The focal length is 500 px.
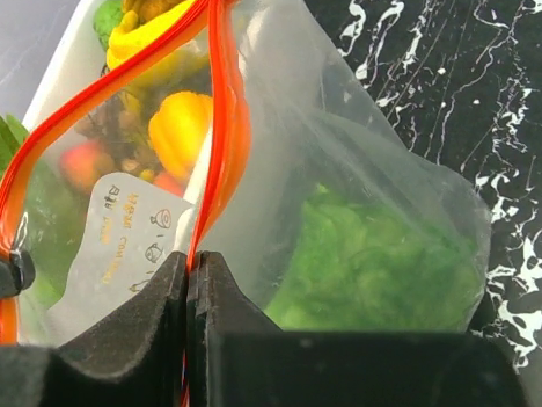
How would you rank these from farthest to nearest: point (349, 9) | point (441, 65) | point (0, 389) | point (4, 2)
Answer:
point (4, 2) > point (349, 9) > point (441, 65) > point (0, 389)

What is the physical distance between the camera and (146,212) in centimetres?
18.5

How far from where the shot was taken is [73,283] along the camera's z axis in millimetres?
192

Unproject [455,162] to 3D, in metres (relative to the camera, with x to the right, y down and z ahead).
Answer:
(0.149, -0.033, 0.427)

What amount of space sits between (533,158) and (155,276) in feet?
1.17

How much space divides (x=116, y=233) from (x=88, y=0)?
1.645 feet

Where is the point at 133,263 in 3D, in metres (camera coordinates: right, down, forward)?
(-0.053, 0.023, 0.187)

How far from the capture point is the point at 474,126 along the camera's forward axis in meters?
0.43

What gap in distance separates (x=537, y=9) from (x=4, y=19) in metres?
0.63

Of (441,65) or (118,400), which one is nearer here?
(118,400)

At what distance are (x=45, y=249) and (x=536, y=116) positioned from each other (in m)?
0.37

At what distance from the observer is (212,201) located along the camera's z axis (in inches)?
5.45

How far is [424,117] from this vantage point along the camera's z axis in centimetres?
45.9

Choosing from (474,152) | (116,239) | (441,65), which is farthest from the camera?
(441,65)

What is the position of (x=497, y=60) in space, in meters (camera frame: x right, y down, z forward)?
(0.190, -0.121, 0.445)

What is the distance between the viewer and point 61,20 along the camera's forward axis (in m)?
0.72

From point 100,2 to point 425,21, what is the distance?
368 millimetres

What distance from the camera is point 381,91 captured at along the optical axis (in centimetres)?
49.4

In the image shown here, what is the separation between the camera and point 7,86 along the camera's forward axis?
67.1 centimetres

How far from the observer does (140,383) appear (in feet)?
0.21

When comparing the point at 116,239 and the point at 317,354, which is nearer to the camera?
the point at 317,354

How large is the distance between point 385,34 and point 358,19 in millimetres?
44

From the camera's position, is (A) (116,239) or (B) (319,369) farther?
(A) (116,239)
